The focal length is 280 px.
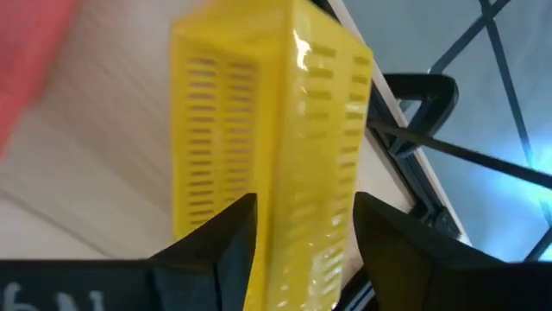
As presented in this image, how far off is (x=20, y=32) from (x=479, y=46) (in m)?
2.01

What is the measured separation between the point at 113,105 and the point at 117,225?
0.09 meters

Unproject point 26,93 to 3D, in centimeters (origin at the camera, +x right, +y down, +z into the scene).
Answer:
(-15.7, -3.9, 17.1)

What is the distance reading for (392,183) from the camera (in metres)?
0.33

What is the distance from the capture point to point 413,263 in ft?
0.22

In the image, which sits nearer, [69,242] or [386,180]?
[69,242]

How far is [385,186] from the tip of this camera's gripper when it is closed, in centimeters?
24.3

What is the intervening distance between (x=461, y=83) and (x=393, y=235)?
188.4 centimetres

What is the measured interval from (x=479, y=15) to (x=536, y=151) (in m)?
1.33

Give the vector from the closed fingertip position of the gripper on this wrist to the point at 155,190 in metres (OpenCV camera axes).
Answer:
(-0.109, 0.008, 0.111)

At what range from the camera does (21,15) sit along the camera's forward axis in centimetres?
16.0

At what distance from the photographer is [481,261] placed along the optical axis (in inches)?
2.28

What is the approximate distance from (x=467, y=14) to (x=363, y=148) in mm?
1678

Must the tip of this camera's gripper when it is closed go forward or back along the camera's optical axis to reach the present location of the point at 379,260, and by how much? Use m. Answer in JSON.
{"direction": "back", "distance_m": 0.026}

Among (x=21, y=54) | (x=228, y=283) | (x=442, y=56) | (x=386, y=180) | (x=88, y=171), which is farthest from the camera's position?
(x=442, y=56)

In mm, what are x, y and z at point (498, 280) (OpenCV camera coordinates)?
(35, 20, 44)

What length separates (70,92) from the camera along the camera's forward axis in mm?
181

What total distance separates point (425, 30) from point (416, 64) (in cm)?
16.6

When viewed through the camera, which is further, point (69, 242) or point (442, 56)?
point (442, 56)

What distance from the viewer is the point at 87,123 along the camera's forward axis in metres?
0.19

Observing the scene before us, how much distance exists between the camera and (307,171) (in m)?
0.10

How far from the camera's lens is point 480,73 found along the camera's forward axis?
5.423 feet

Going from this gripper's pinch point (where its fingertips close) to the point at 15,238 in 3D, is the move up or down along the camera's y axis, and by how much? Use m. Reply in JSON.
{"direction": "down", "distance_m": 0.038}

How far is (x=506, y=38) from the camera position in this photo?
1.66 meters

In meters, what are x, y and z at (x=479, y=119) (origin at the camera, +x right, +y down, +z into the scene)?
(1.267, -0.235, 1.760)

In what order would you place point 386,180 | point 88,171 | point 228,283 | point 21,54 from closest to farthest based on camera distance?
1. point 228,283
2. point 21,54
3. point 88,171
4. point 386,180
